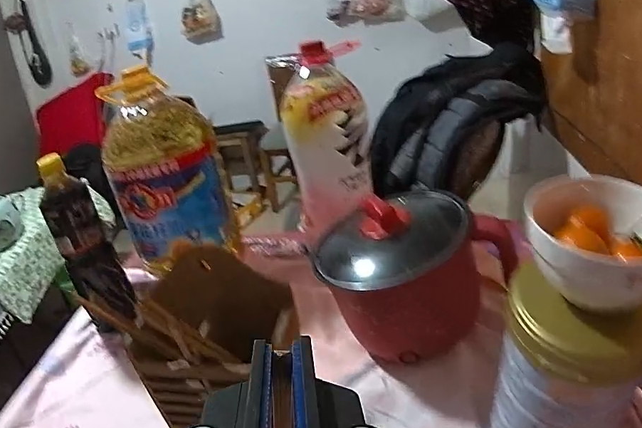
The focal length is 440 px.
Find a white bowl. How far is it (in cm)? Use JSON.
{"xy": [593, 282], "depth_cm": 20.6}
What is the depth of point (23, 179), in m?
2.730
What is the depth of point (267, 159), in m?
2.456
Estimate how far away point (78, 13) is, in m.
2.442
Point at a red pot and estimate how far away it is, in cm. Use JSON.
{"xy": [398, 265], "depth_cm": 38.6}
